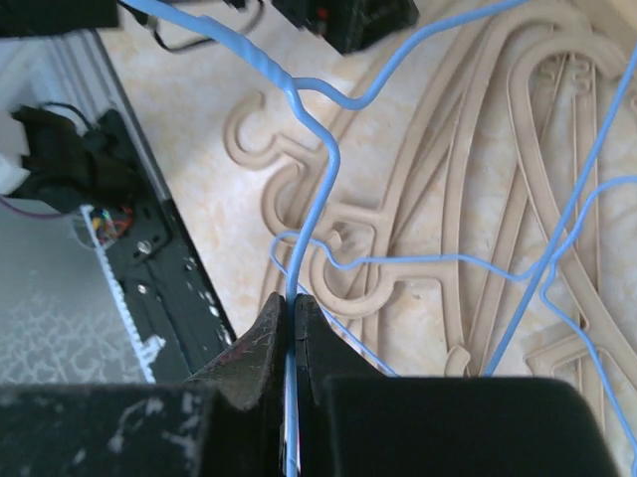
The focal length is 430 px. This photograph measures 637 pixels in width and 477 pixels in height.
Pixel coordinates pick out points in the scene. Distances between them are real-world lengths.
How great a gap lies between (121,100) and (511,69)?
1.461 feet

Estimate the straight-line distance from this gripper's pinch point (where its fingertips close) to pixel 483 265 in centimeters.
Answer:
25.4

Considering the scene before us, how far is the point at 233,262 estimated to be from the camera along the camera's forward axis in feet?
1.504

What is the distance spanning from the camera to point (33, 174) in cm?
37.7

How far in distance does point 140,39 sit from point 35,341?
0.426 meters

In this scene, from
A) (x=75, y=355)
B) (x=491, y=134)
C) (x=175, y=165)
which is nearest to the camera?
(x=491, y=134)

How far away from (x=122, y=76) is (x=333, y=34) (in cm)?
35.1

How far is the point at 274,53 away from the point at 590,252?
0.346 m

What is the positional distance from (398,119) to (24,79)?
567 mm

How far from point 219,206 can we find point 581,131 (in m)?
0.342

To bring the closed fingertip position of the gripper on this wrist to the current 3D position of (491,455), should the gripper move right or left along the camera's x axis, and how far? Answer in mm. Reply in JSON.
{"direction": "right", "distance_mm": 20}

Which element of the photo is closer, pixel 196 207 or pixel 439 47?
pixel 439 47

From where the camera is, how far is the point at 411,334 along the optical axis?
14.97 inches

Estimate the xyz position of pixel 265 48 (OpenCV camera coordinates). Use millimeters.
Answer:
(-56, -201, 453)

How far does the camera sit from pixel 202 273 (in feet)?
1.562

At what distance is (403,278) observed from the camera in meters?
0.377

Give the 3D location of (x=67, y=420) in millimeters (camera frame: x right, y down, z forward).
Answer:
(-19, 14, 31)

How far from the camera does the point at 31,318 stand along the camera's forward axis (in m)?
0.580

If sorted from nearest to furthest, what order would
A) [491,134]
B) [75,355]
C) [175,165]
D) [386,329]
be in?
[491,134]
[386,329]
[175,165]
[75,355]

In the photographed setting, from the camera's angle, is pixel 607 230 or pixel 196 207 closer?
pixel 607 230

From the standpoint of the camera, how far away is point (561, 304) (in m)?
0.335

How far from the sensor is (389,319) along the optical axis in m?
0.388

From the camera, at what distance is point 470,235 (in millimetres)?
364

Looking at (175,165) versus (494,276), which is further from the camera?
(175,165)

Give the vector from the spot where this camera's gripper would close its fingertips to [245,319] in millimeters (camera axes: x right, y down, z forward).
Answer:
(-69, 64, 301)

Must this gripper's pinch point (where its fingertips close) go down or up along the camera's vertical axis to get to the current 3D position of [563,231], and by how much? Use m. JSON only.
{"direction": "up", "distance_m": 0.027}

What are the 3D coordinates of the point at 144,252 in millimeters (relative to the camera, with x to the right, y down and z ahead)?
(-203, 17, 497)
